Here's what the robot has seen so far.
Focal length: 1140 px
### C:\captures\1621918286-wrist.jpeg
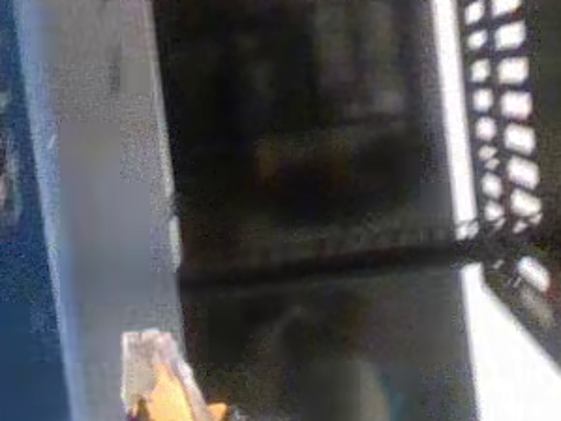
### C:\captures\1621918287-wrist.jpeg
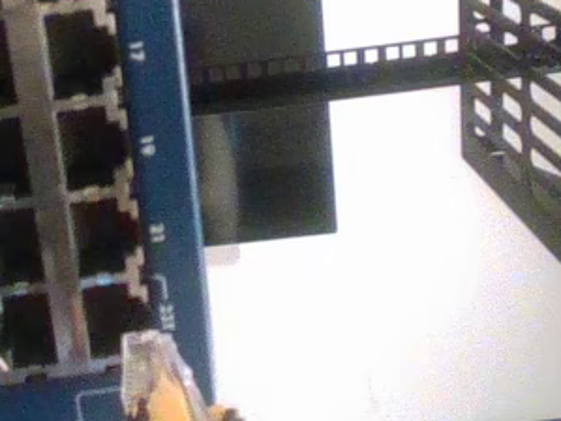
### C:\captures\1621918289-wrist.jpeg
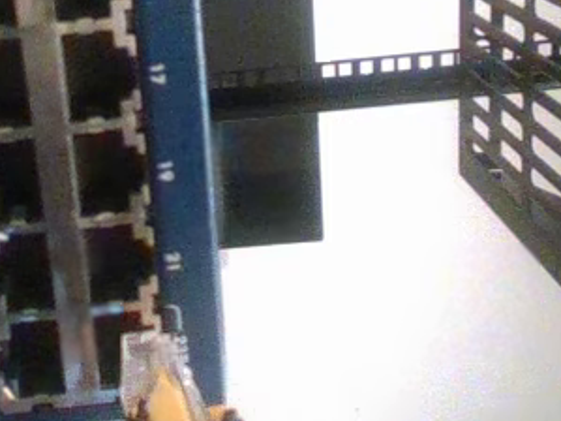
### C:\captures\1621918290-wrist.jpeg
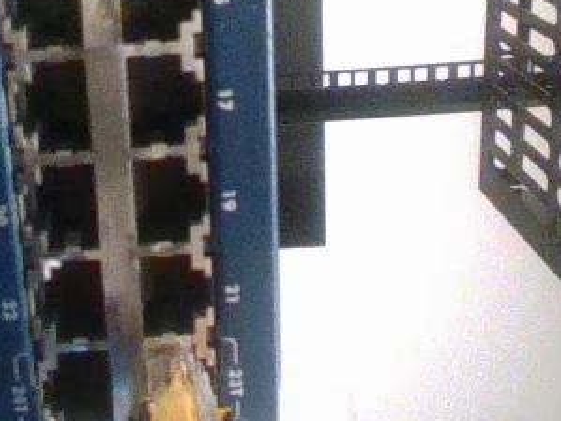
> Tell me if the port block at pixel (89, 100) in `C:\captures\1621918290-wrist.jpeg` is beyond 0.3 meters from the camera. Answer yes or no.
no
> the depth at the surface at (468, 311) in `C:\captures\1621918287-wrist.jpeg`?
4.027 meters
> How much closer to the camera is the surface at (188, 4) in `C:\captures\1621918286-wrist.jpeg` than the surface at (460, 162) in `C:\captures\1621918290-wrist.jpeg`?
2.745 meters
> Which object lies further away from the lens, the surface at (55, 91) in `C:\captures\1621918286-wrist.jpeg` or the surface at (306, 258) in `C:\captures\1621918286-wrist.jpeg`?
the surface at (306, 258) in `C:\captures\1621918286-wrist.jpeg`
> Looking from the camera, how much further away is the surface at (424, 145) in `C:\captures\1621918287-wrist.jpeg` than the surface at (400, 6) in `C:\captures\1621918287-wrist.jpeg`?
0.859 meters
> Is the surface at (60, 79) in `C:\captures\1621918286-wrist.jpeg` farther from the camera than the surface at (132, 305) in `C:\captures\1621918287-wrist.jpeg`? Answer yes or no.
yes
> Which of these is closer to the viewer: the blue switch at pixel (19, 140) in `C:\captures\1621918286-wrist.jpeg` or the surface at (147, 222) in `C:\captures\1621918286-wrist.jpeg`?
the blue switch at pixel (19, 140) in `C:\captures\1621918286-wrist.jpeg`
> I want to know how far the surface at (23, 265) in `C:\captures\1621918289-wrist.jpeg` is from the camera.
0.170 meters
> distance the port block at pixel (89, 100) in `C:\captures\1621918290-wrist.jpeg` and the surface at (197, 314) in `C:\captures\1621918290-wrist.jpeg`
0.036 meters
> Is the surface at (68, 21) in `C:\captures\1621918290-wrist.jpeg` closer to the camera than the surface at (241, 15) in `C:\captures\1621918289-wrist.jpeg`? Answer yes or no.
yes
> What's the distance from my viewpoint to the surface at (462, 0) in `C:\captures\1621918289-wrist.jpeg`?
0.611 meters
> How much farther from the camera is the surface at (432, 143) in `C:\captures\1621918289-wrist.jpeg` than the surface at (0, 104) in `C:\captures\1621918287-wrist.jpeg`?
3.623 meters
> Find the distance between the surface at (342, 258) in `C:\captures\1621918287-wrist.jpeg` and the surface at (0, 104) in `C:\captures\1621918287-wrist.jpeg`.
3.781 meters
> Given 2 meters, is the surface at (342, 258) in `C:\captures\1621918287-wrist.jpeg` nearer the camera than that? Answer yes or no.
no
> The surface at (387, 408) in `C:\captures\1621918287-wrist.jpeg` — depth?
4.135 meters
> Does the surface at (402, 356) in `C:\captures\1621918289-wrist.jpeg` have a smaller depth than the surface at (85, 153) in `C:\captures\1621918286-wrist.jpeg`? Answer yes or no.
no
